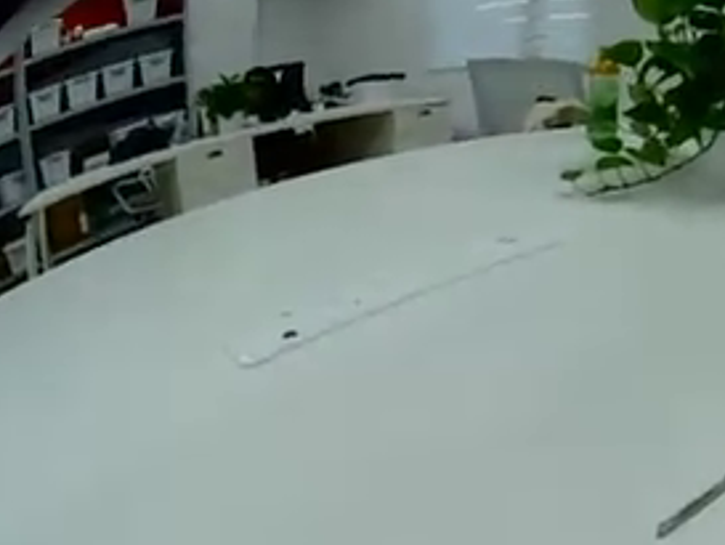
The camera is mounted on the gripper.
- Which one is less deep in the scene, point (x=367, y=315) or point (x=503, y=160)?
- Point (x=367, y=315).
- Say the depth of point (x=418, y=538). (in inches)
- Approximately 8 inches.
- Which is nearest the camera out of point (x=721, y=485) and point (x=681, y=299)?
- Point (x=721, y=485).
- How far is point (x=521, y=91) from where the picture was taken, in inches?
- Approximately 64 inches.
